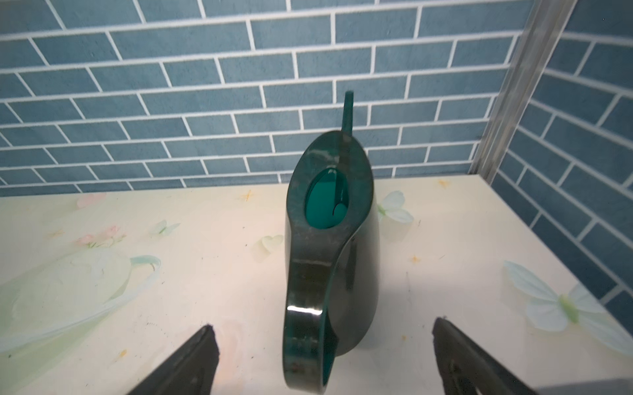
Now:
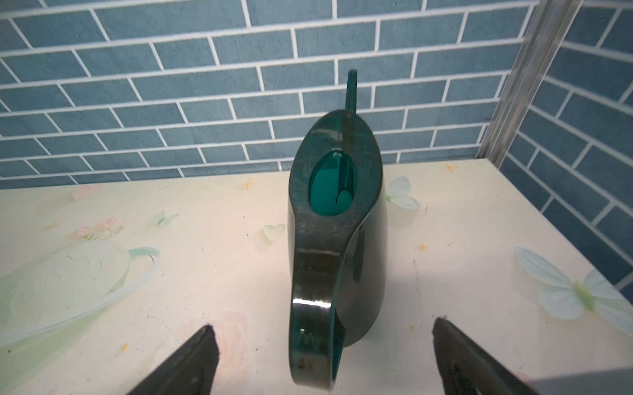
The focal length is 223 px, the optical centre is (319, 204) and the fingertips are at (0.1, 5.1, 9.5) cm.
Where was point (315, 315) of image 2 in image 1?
[307, 321]
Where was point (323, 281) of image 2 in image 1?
[315, 289]
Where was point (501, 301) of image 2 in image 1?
[489, 313]
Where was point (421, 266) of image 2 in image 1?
[413, 278]
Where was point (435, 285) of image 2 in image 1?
[426, 296]
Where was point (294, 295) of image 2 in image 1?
[288, 302]
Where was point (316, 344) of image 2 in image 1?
[307, 348]
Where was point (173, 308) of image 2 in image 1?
[172, 316]
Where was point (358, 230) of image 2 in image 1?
[350, 242]
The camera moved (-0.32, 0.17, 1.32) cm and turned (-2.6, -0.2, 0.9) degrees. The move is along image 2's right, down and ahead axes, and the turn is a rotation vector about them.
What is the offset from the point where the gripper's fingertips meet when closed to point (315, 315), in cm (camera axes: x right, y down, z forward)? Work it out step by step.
In image 1: (307, 321)
Lens distortion: small
Without the rotation = (307, 321) rotated by (2.6, 0.2, -0.9) degrees = (310, 309)
Shift in y = 309 - 315 = -6 px, too small to triangulate
Estimated depth ≈ 11.2 cm
Right of the camera ≈ -0.2 cm
Down from the camera ≈ 5.2 cm
From the fingertips = (right, down, depth) - fingertips = (-0.2, 5.2, 11.2) - (0.1, 5.1, 9.5) = (-0.3, 0.1, 1.7) cm
Between the fingers? maybe
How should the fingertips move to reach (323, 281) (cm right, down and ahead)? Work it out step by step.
In image 1: (315, 289)
Lens distortion: small
Without the rotation = (315, 289) rotated by (2.6, 0.2, -0.9) degrees = (317, 278)
Shift in x = 317 - 323 = -6 px, too small to triangulate
Estimated depth ≈ 11.6 cm
Right of the camera ≈ 0.2 cm
Down from the camera ≈ 3.8 cm
From the fingertips = (right, down, depth) - fingertips = (0.2, 3.8, 11.6) - (0.1, 5.1, 9.5) = (0.1, -1.3, 2.1) cm
Between the fingers? no
